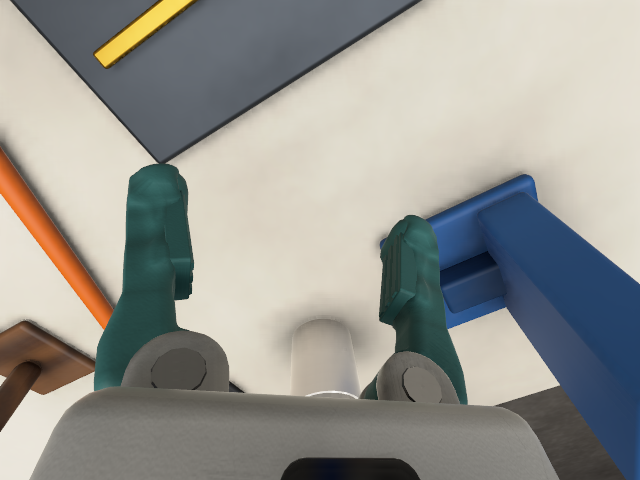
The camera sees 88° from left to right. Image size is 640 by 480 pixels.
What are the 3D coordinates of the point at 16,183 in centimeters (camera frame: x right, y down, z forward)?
(-21.3, -4.0, 23.3)

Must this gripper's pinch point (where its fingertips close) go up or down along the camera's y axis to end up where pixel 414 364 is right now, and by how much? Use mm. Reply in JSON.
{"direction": "down", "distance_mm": 38}

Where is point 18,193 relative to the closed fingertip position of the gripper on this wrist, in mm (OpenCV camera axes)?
(-204, -24, 112)

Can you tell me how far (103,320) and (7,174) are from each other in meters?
0.14

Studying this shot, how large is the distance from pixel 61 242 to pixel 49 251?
0.01 metres

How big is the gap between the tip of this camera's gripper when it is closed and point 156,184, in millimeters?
47

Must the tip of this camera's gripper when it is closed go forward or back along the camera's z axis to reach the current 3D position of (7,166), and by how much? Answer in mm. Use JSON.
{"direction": "forward", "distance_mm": 105}

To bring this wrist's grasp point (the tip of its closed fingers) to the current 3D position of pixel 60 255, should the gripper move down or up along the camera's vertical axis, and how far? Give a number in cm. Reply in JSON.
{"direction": "down", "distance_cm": 2.2}

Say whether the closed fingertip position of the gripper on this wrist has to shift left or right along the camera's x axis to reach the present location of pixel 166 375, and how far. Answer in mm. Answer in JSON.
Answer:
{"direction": "left", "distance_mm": 18}

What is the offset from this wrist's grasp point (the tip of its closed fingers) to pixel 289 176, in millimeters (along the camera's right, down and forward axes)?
(-14, -39, 131)

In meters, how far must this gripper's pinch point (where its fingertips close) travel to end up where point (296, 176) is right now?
0.14

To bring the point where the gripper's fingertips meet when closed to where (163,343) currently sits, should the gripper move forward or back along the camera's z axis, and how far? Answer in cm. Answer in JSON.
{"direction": "back", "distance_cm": 5.9}

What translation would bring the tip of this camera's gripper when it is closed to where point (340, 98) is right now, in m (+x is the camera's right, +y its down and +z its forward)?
(0.023, -0.086, 0.101)

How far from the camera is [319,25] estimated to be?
189mm

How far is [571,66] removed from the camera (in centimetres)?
22.0

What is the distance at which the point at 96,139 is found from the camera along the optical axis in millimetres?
229

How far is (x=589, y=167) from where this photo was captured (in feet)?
0.87

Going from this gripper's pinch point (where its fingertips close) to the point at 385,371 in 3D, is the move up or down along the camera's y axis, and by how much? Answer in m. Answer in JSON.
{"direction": "down", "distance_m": 0.038}

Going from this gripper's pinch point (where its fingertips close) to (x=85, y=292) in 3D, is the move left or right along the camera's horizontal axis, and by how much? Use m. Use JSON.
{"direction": "left", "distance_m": 0.194}
